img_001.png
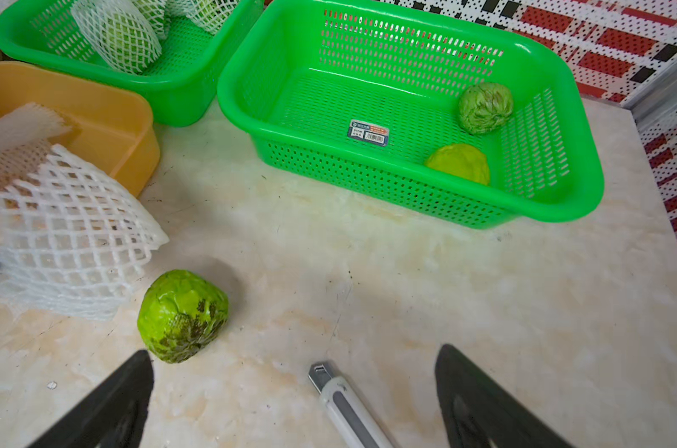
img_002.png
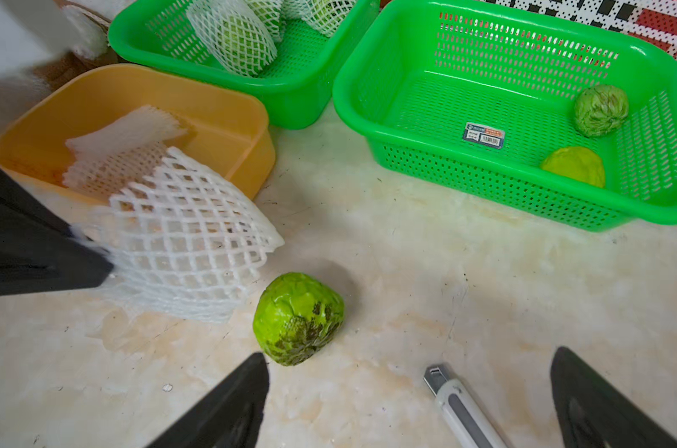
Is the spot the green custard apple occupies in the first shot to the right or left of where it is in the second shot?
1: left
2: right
1
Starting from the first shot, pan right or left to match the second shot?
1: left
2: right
1
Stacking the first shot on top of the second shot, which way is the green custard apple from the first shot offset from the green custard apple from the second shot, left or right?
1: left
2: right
1
